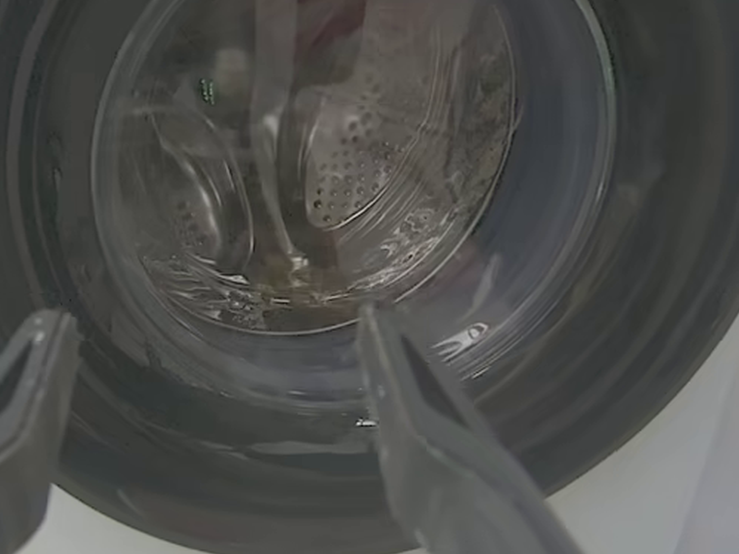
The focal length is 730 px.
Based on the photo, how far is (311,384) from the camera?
50.3 cm

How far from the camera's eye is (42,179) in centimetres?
36.3

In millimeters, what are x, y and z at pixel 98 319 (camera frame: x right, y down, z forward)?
(-160, 25, 415)

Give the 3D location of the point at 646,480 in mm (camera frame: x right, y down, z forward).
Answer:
(217, 162, 623)

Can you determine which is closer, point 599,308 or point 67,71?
point 67,71

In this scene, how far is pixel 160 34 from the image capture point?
37.5cm

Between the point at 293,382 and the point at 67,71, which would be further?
the point at 293,382

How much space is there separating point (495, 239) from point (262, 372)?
0.181m

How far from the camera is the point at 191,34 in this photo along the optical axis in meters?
0.393

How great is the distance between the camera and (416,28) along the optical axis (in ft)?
1.456

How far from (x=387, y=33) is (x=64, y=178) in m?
0.207

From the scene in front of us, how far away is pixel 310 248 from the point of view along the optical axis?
0.496 metres

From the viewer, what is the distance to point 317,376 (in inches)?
19.95

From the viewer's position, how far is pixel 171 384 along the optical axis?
0.455 metres

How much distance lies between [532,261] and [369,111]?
0.145 m

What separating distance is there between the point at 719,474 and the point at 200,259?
2.382 ft

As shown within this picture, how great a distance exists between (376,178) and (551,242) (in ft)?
0.391

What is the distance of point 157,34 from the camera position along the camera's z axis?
1.225 ft

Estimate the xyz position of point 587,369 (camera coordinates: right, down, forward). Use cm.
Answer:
(13.8, 6.0, 50.1)

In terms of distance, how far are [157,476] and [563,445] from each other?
0.266 m

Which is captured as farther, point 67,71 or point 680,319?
point 680,319
